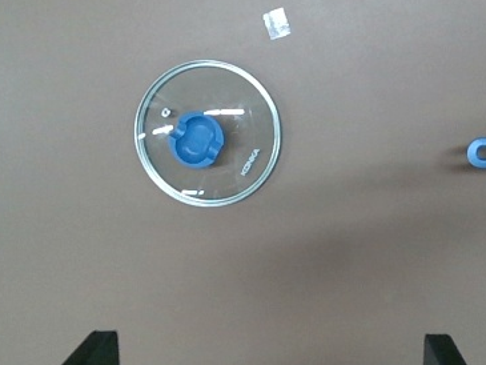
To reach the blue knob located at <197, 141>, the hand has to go left.
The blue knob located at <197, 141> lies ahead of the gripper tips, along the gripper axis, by 39.9 cm.
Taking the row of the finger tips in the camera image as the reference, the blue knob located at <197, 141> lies above it.
